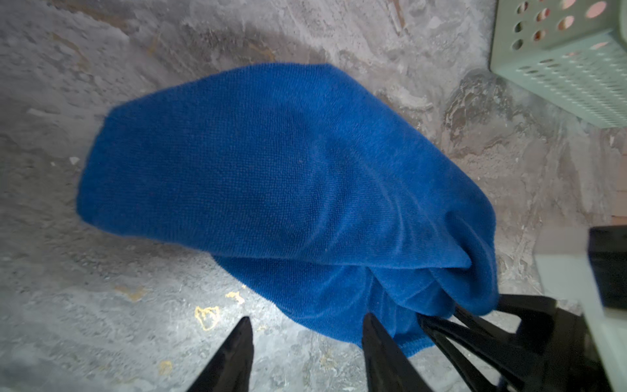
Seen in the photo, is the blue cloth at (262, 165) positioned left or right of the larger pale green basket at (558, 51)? left
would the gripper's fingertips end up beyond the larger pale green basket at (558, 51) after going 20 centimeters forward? yes
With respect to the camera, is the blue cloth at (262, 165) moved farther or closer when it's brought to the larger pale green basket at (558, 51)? farther
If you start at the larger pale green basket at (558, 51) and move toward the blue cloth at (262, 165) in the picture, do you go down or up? down
